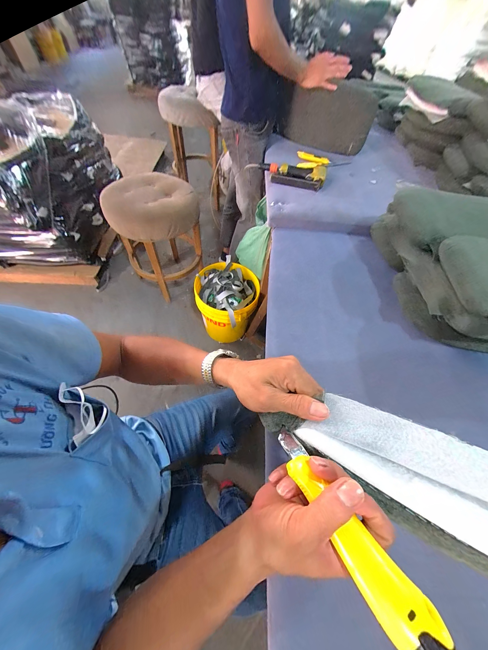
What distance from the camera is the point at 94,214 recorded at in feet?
5.00

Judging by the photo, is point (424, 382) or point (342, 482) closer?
point (342, 482)

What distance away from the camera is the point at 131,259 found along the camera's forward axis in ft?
4.58

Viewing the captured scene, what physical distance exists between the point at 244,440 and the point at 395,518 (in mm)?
473

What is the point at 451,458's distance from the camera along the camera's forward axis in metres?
0.19

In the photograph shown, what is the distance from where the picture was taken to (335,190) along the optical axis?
77.1 centimetres

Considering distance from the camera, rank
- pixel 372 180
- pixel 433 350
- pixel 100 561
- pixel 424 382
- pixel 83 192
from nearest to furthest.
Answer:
1. pixel 100 561
2. pixel 424 382
3. pixel 433 350
4. pixel 372 180
5. pixel 83 192

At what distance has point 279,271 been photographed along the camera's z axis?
0.59 meters

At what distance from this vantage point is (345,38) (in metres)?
1.42

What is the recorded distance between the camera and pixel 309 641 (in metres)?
0.27

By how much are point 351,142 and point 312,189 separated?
38.1 centimetres

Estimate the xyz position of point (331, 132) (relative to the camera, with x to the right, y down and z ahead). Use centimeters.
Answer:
(36.8, -81.4, 89.3)

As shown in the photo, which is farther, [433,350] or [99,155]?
[99,155]

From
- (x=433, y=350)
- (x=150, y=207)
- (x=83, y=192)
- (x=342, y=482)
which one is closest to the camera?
(x=342, y=482)

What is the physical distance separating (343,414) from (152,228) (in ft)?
3.69

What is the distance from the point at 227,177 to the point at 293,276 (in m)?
1.61

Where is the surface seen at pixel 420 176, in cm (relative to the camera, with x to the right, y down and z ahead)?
(75.4, -63.5, 90.6)

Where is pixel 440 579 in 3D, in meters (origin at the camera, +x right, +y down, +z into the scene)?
(0.275, 0.355, 0.296)

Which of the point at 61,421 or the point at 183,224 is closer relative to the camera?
the point at 61,421

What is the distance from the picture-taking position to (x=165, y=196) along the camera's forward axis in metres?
1.12

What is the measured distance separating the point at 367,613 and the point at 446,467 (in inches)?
10.17

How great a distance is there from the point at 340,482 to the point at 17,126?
2.11 metres

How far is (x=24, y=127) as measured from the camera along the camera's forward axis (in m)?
1.21
